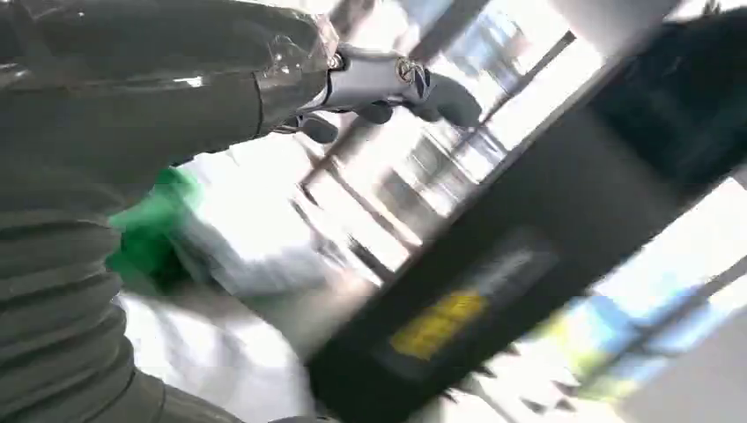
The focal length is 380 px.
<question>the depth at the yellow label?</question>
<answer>Around 40.0 cm.</answer>
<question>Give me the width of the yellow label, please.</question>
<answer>Around 4.0 cm.</answer>
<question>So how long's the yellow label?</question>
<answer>Around 10.1 cm.</answer>
